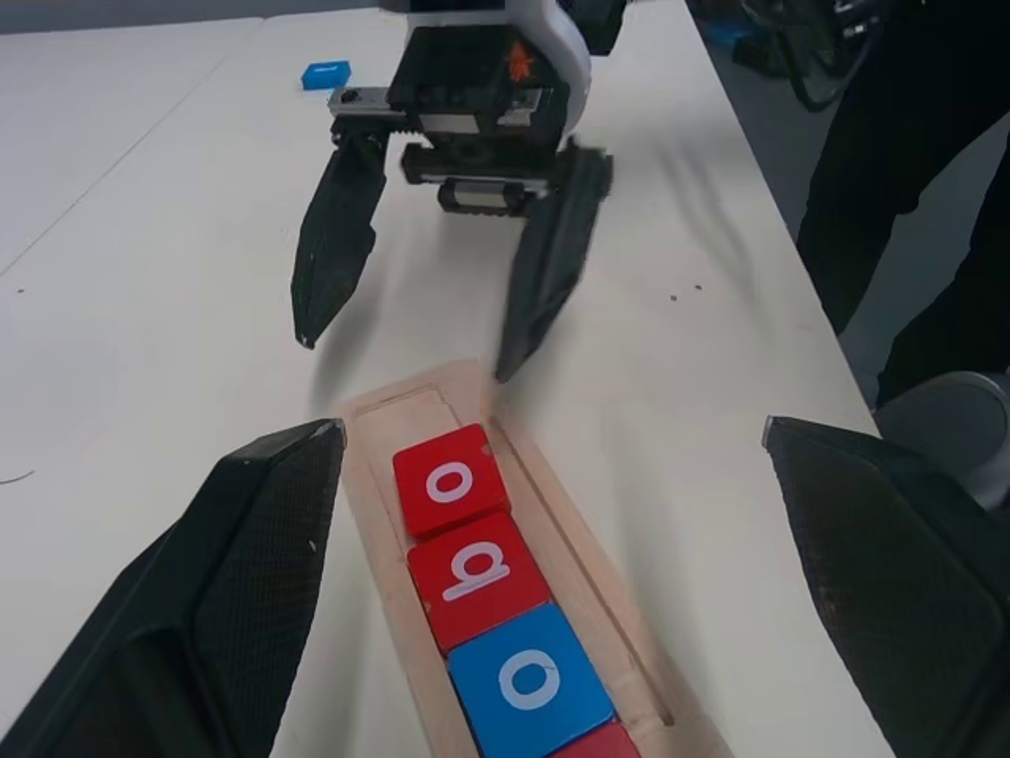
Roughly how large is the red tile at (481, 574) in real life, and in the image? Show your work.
True span ≈ 3.2 cm
Edge pixels: (424, 603), (527, 552)
Span in the image = √((527 - 424)² + (603 - 552)²) = 115 px
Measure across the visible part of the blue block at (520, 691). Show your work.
True span ≈ 3.1 cm
Edge pixels: (469, 717), (586, 658)
Span in the image = √((586 - 469)² + (717 - 658)²) = 131 px
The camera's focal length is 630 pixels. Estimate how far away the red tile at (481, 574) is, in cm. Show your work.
Distance from the camera = focal length × true span / span in the image = 630 × 3.2 / 115 = 17.5 cm
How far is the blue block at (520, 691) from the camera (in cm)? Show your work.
Distance from the camera = focal length × true span / span in the image = 630 × 3.1 / 131 = 14.9 cm
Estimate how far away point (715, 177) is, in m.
0.326
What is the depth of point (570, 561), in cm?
18.1
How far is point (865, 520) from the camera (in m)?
0.076
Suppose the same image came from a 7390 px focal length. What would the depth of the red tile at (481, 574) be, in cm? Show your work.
Distance from the camera = focal length × true span / span in the image = 7390 × 3.2 / 115 = 205.6 cm
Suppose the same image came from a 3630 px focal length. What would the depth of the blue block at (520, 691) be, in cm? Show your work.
Distance from the camera = focal length × true span / span in the image = 3630 × 3.1 / 131 = 85.9 cm
